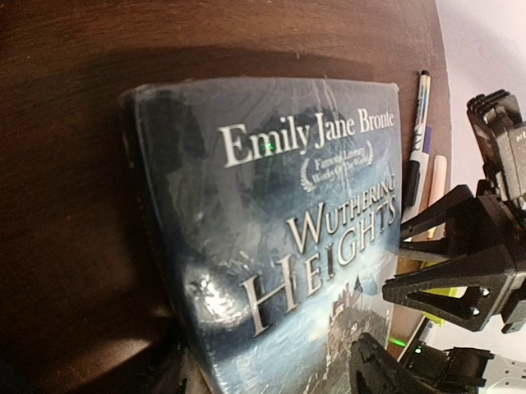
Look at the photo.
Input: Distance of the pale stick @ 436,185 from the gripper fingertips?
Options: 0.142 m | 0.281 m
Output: 0.281 m
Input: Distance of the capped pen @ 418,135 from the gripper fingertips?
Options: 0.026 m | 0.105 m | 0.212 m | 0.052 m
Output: 0.212 m
